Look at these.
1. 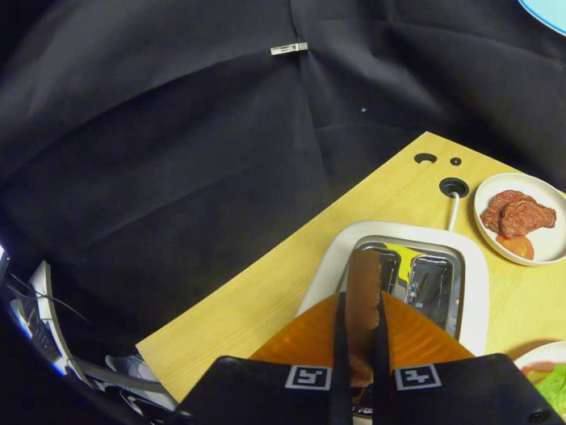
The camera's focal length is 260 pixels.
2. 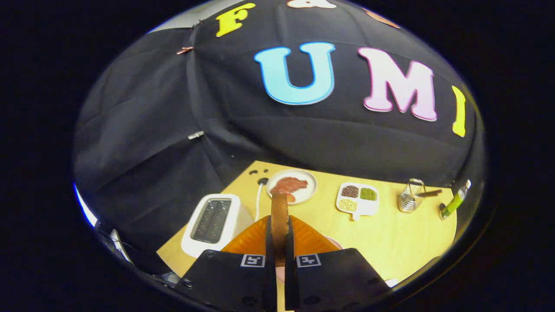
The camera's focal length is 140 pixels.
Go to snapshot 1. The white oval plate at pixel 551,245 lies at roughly 9.3 inches from the camera.
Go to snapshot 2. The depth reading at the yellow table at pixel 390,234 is 11.0 inches.
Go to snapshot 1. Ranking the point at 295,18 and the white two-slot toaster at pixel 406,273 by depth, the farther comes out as the point at 295,18.
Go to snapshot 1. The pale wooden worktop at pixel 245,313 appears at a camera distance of 13.1 inches.
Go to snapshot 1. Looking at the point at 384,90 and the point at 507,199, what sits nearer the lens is the point at 507,199.
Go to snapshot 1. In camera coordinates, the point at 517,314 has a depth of 8.3 inches.
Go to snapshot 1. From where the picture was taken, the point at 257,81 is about 22.3 inches away.
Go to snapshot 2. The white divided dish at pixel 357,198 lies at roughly 16.9 inches from the camera.
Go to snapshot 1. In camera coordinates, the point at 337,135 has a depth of 28.6 inches.
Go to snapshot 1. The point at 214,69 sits 19.5 inches from the camera.
